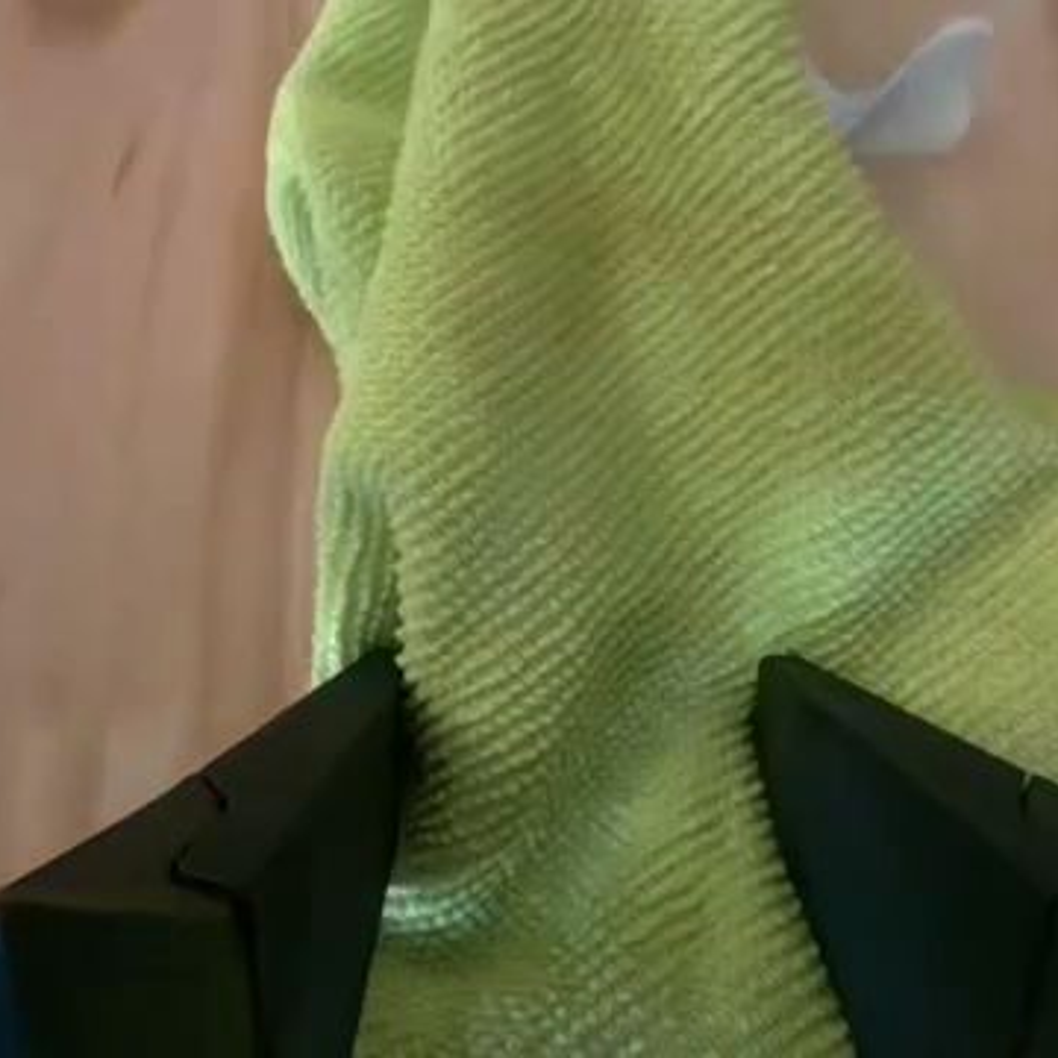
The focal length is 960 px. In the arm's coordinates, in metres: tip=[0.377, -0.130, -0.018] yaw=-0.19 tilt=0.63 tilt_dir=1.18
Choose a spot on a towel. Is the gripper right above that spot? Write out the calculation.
Towel: pixel (692, 465)
Spot straight below the gripper: (594, 704)
Error right in the image ≈ 0.009 m
Error up in the image ≈ 0.025 m
Image right, in the arm's axes = (cos(yaw), sin(yaw)) = (cos(-0.19), sin(-0.19)) = (0.982, -0.189)
Image up, in the arm's axes = (-sin(yaw), cos(yaw)) = (0.189, 0.982)
Move = error right × image right + error up × image up = 0.009 × (0.982, -0.189) + 0.025 × (0.189, 0.982) = (0.014, 0.023) m
New position = tip + move = (0.377, -0.130) + (0.014, 0.023) = (0.391, -0.107) m
Distance to move = √(0.014² + 0.023²) = 0.027 m
Lined up (within 0.02 m)? 0.027 ≥ 0.02, so no
